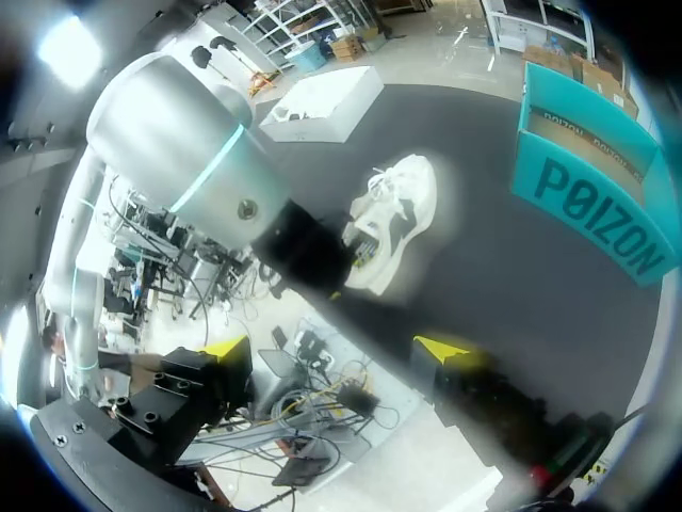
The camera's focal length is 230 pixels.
> The surface at (238, 426) or the shoe: which one is nearer the camera? Write "can't see it" for anything that's not in the picture.
shoe
> Looking at this photo, what's the depth of the surface at (191, 242) (meters)?
2.112
